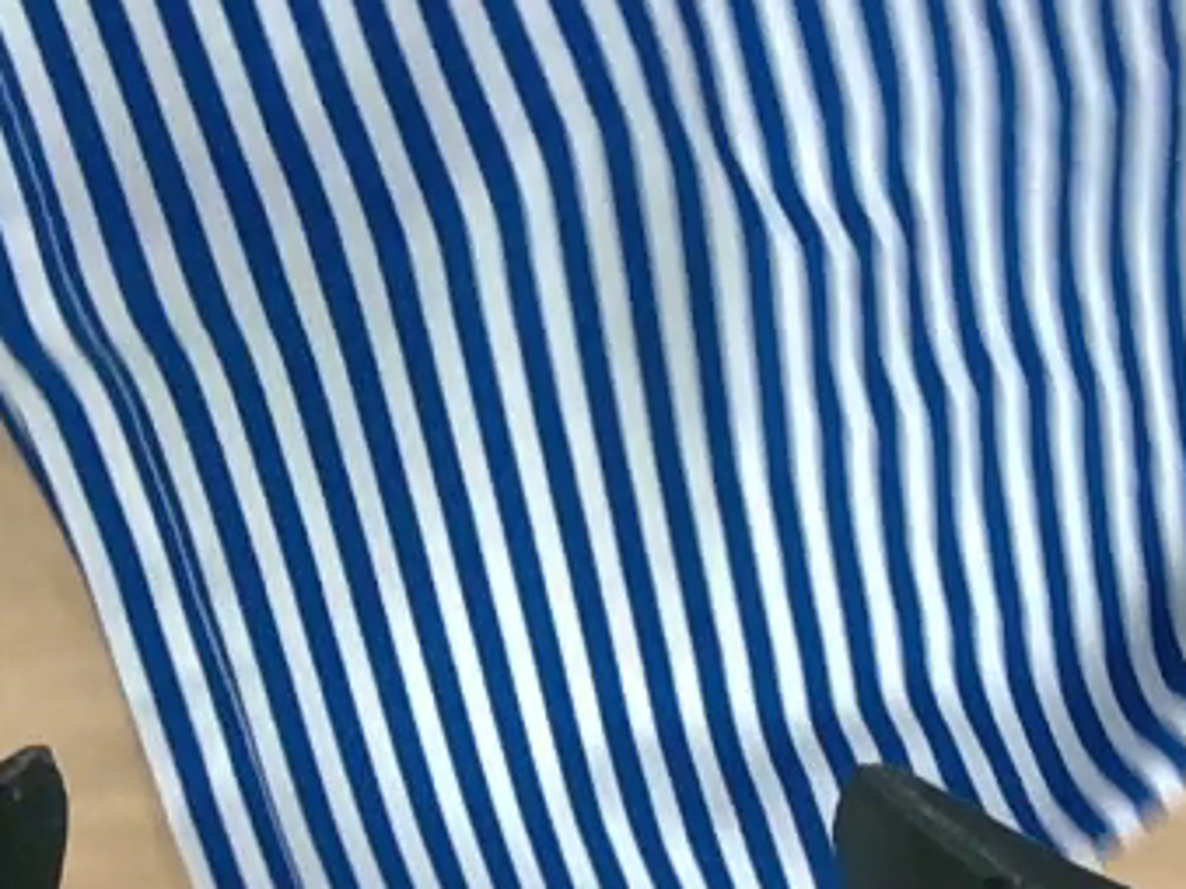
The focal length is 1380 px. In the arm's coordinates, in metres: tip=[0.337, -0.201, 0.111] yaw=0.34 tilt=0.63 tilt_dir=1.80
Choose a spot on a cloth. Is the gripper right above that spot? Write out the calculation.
Cloth: at (673, 295)
Going straight down, the gripper lands at: (422, 578)
Gap right in the image ≈ 0.043 m
Gap up in the image ≈ 0.050 m
Image right, in the arm's axes = (cos(yaw), sin(yaw)) = (cos(0.34), sin(0.34)) = (0.943, 0.333)
Image up, in the arm's axes = (-sin(yaw), cos(yaw)) = (-0.333, 0.943)
Move = gap right × image right + gap up × image up = 0.043 × (0.943, 0.333) + 0.050 × (-0.333, 0.943) = (0.024, 0.061) m
New position = tip + move = (0.337, -0.201) + (0.024, 0.061) = (0.361, -0.140) m
Length of the move = √(0.024² + 0.061²) = 0.066 m
Lined up (within 0.02 m)? 0.066 ≥ 0.02, so no
